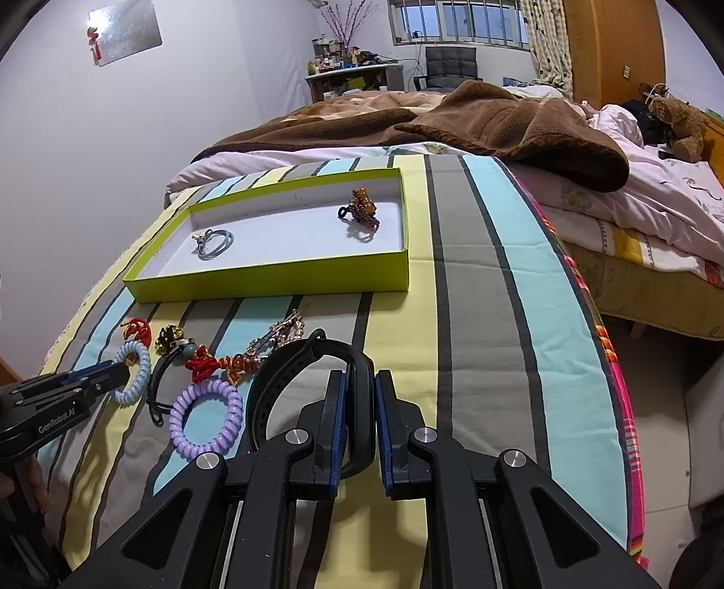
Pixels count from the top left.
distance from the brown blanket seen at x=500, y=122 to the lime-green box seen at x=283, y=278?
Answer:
Estimated: 58cm.
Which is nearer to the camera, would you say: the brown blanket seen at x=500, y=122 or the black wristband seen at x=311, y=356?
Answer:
It's the black wristband.
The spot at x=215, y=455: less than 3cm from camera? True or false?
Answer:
False
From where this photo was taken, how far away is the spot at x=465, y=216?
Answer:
Maybe 26cm.
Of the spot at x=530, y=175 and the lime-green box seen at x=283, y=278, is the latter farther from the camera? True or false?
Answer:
False
